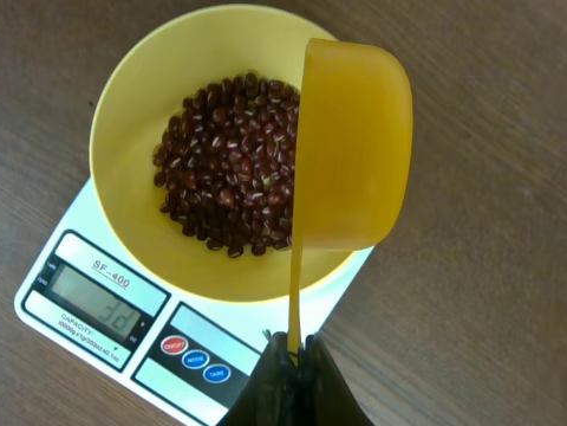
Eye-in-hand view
> Turn the picture upside down. Is the scoop near [356, 101] now to the left or right of the display near [75, 289]?
left
> If the scoop near [356, 101] rolls and bumps the display near [75, 289], does the display near [75, 289] get pushed right or left as the camera sees it?
left
> Suppose a depth sensor read the display near [75, 289] as exactly as far away as the scoop near [356, 101], and the reading for the scoop near [356, 101] was accurate. Was the reading for the display near [75, 289] too low or too high?
too low
> Making a collage where they overlap and the real depth order is kept, which of the scoop near [356, 101] or the display near [75, 289] goes in front?
the scoop
